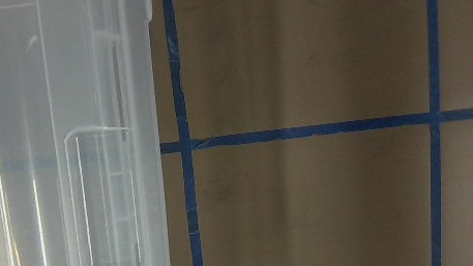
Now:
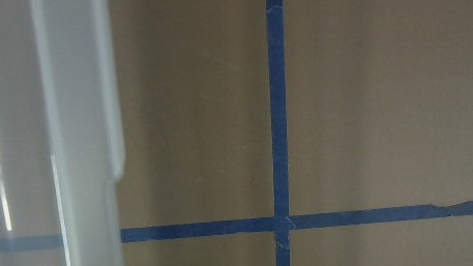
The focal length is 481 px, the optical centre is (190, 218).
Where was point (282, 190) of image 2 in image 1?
[435, 92]
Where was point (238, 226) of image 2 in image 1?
[404, 120]
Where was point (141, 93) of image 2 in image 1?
[339, 23]
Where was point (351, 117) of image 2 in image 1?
out of view
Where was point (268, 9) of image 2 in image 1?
out of view
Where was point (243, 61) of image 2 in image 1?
out of view
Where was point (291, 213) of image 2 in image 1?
[441, 110]
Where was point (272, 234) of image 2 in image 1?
[428, 126]
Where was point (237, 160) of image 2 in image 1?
[404, 71]
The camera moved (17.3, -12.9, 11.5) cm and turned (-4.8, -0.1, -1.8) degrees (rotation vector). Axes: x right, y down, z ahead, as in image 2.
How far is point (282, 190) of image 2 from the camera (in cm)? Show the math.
In image 1: (435, 92)
Lens distortion: small
With the camera's turn undone = (435, 92) rotated by (4.8, 0.1, 1.8) degrees = (447, 56)
Disparity in x = 447 − 282 = 165 px
Pixels from centre = 447 − 190 = 257 px
Depth = (focal length × move right − pixels from centre × move ahead) ÷ disparity = (481 × 17.3 − 257 × 11.5) ÷ 165 = (8321.3 − 2955.5) ÷ 165 = 5365.8 ÷ 165 = 32.5 cm
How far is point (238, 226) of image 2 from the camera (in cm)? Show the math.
In image 1: (404, 120)
Lens distortion: small
With the camera's turn undone = (404, 120) rotated by (4.8, 0.1, 1.8) degrees = (413, 84)
Disparity in x = 413 − 238 = 175 px
Pixels from centre = 413 − 190 = 223 px
Depth = (focal length × move right − pixels from centre × move ahead) ÷ disparity = (481 × 17.3 − 223 × 11.5) ÷ 175 = (8321.3 − 2564.5) ÷ 175 = 5756.8 ÷ 175 = 32.9 cm
